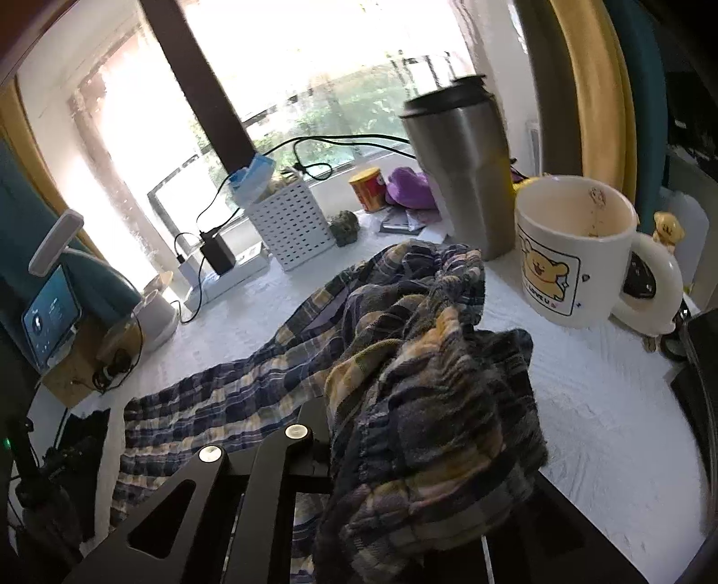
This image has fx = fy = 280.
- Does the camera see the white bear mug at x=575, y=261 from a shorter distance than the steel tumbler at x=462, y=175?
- yep
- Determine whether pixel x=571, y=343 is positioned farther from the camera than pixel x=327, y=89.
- nope
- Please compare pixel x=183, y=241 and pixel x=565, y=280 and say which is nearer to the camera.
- pixel x=565, y=280
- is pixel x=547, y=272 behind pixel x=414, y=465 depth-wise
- yep
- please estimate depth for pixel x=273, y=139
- 1.553m
